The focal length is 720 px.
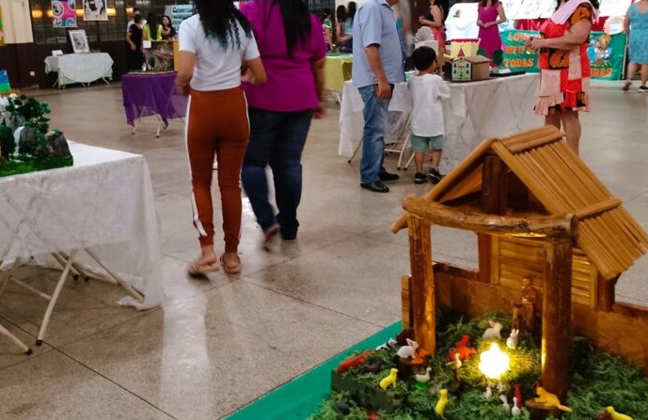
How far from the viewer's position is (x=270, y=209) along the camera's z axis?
4156 mm

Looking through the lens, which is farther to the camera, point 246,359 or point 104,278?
point 104,278

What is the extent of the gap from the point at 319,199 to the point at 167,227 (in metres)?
1.15

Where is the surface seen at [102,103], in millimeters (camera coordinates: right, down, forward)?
(-3754, -1807, 12056)

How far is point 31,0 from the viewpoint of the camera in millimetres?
14488

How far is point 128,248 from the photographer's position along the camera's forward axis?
3284mm

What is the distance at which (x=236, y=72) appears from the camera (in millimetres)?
3393

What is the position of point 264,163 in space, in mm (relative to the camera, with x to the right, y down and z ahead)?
(-321, -254, 3892)

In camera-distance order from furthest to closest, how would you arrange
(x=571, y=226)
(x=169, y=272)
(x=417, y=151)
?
(x=417, y=151)
(x=169, y=272)
(x=571, y=226)

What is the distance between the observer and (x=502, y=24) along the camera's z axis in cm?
1394

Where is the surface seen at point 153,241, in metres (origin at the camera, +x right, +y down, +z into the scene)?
(-0.75, 0.14, 3.13)

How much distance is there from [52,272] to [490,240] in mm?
3109

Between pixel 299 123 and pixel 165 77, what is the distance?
506cm

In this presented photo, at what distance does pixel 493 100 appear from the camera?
19.8ft

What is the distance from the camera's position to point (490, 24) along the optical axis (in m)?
11.1

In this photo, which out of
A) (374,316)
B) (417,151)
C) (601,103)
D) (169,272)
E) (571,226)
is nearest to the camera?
(571,226)

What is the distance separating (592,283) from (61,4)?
1567 centimetres

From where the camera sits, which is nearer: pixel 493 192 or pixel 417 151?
pixel 493 192

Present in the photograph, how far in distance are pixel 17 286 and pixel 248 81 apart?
1586 millimetres

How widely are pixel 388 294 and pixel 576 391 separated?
2.23 metres

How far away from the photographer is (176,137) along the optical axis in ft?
27.9

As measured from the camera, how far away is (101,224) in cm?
297

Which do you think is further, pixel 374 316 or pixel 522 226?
pixel 374 316
